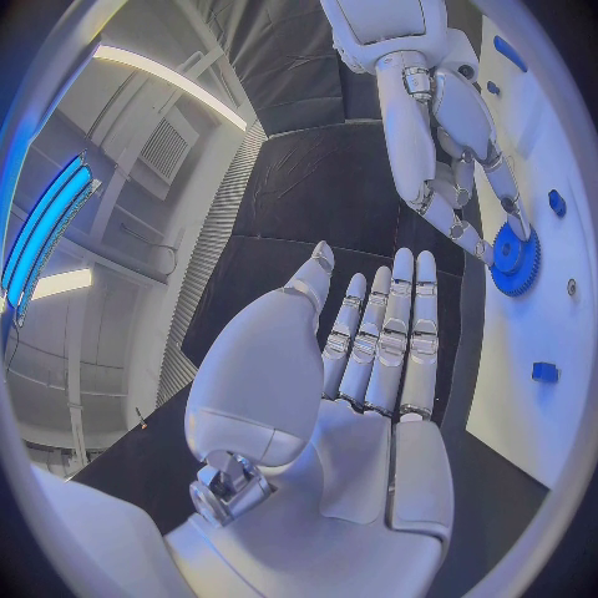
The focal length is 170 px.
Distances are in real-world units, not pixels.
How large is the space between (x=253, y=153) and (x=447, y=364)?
1821mm

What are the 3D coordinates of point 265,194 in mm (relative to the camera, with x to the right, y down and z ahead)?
(-242, -579, 1043)

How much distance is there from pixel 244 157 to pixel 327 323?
150.3 cm

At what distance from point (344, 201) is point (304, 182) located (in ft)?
0.96

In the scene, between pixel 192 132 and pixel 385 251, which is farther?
pixel 192 132

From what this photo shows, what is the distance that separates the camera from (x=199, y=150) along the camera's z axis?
1.46 meters

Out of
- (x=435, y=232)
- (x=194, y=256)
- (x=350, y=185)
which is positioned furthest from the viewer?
(x=194, y=256)

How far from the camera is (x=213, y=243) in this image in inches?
46.28

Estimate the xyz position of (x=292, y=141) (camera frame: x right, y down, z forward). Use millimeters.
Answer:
(-75, -999, 1092)

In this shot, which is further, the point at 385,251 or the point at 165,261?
the point at 165,261

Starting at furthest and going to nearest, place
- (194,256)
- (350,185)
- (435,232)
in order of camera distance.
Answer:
(194,256) → (350,185) → (435,232)

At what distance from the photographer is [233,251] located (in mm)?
1026

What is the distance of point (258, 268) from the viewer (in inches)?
35.78

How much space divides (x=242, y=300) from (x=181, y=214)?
1220mm

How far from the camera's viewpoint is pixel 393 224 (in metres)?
0.68

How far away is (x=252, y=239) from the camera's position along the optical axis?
99.0cm

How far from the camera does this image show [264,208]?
3.334 ft

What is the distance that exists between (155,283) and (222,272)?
0.89 metres

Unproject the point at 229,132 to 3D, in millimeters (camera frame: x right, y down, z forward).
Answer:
(-872, -1644, 1555)

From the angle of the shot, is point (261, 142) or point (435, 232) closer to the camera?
point (435, 232)

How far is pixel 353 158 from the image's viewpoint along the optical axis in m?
0.85

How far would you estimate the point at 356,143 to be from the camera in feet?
2.88

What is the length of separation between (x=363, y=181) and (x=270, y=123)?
944 millimetres
